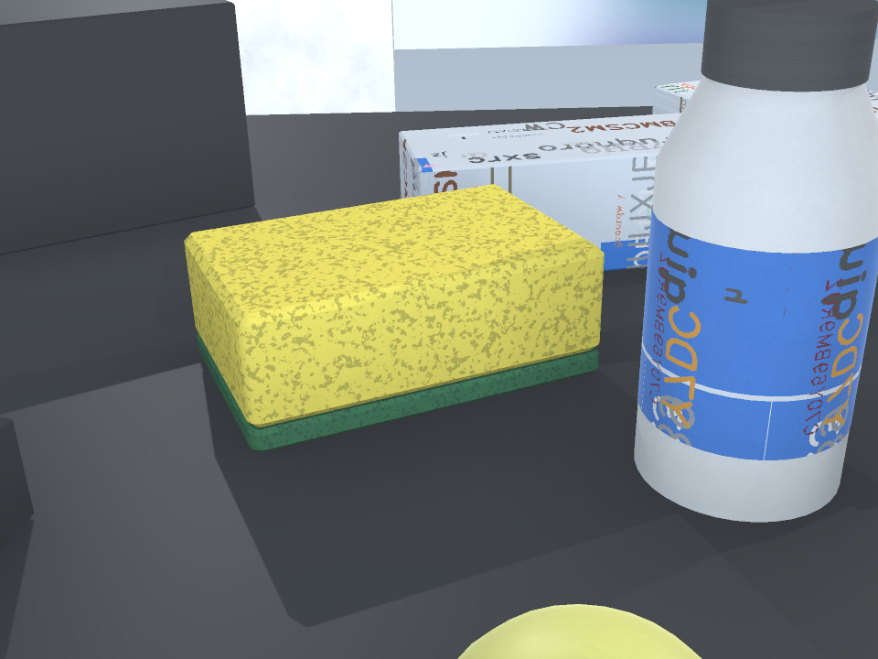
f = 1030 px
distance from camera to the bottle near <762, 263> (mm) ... 187
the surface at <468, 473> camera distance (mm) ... 229
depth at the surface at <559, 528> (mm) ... 211
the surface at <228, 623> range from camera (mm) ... 187
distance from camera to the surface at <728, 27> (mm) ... 183
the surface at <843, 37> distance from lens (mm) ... 177
